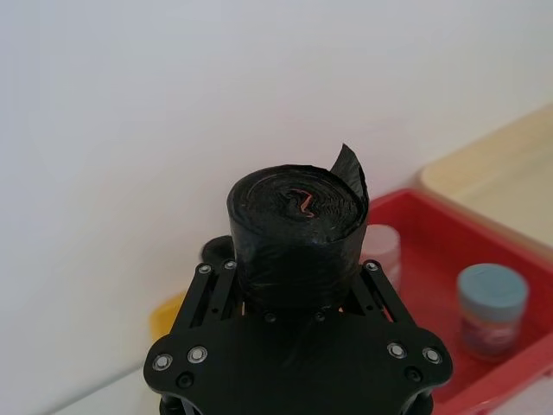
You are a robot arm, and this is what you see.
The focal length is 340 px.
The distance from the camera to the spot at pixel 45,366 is 32.1 cm.
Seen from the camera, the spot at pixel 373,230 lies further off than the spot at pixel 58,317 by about 7.7 cm.
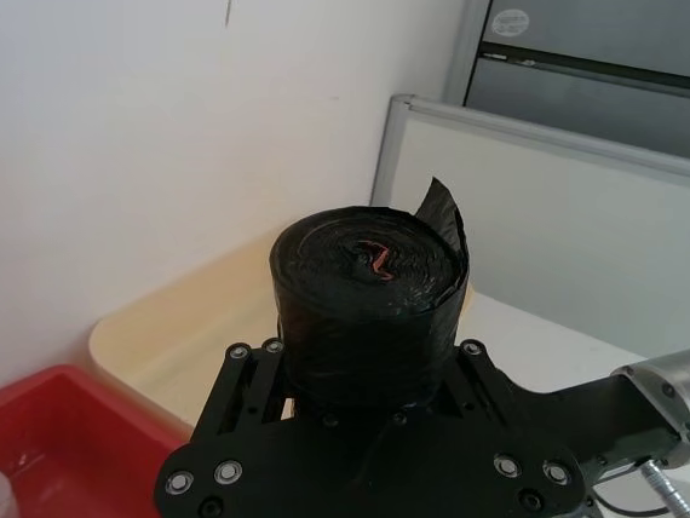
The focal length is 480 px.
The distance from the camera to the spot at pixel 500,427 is 11.4 cm.
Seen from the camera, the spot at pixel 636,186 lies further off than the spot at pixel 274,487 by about 58.7 cm.
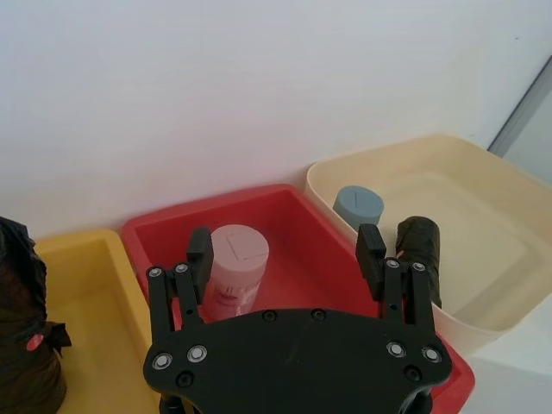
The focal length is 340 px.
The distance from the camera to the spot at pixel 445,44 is 43.7 cm.
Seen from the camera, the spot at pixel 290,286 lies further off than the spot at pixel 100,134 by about 14.4 cm.
